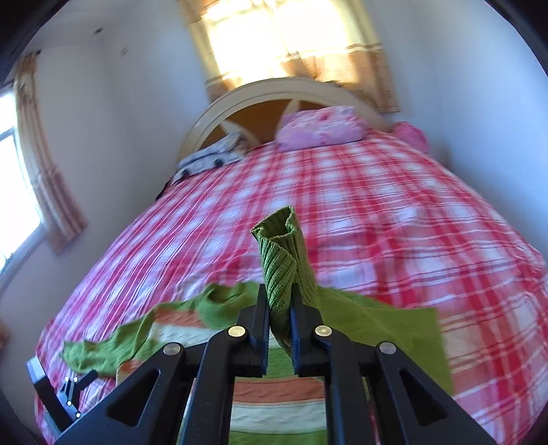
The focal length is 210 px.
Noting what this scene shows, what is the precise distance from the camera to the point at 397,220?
418 mm

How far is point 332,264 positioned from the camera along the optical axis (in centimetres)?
38.5

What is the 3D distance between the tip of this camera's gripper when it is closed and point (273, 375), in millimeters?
176

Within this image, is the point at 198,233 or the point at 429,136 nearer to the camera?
the point at 198,233

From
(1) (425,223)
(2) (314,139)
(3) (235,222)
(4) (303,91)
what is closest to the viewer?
(1) (425,223)

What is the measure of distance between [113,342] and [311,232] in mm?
546

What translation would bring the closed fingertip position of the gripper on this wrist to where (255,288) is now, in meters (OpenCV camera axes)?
(-0.038, 0.060, 0.243)

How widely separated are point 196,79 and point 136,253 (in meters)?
1.582

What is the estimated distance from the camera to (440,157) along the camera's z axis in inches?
55.53

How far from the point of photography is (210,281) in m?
0.439

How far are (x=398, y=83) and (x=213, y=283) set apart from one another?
1.888m

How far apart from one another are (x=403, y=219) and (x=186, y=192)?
1.104 m

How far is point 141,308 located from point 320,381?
0.441m

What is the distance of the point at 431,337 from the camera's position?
19.9cm

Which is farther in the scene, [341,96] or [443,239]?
[341,96]

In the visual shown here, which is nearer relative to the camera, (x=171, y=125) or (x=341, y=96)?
(x=341, y=96)

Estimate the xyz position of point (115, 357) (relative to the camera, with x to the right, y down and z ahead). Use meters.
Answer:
(-0.340, 0.259, 0.290)

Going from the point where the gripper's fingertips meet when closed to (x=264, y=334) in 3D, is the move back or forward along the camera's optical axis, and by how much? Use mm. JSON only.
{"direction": "back", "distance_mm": 54}

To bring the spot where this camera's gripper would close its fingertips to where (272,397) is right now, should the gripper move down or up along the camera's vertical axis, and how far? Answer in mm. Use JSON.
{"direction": "down", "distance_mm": 162}

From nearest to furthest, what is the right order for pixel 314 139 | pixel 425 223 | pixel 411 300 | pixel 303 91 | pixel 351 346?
pixel 351 346
pixel 411 300
pixel 425 223
pixel 314 139
pixel 303 91

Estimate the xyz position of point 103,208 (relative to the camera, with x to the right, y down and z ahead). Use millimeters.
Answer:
(-1531, -234, 1392)

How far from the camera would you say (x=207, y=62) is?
1220 millimetres

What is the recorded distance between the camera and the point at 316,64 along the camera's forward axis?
120.1cm

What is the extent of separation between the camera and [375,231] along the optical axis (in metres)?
0.414

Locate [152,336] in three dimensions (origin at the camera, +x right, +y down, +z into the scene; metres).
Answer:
(-0.247, 0.204, 0.334)

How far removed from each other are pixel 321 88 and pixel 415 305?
1567 mm

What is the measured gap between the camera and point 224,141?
4.650ft
